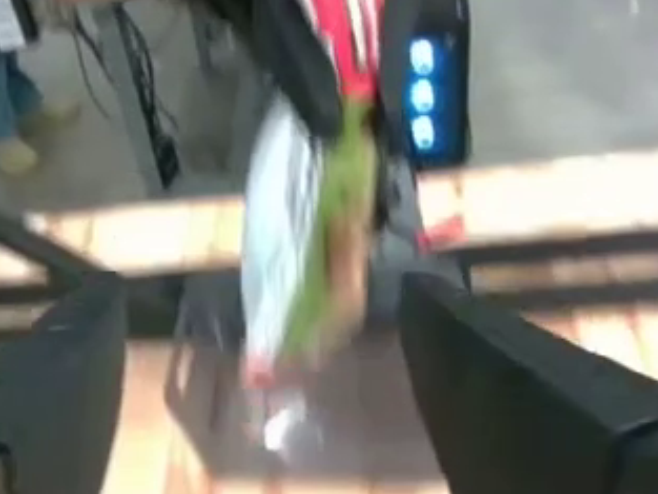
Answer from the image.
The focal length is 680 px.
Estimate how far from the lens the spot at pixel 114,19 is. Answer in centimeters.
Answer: 144.5 centimeters.
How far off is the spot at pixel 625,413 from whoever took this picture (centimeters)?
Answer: The depth is 7.0 centimeters.
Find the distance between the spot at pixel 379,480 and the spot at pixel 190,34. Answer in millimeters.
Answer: Somewhere around 2519 millimeters.
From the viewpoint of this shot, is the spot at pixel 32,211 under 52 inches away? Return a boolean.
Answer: false
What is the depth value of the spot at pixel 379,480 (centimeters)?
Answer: Roughly 46.2 centimeters from the viewpoint.
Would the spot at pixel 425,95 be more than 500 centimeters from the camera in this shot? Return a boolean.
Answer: false
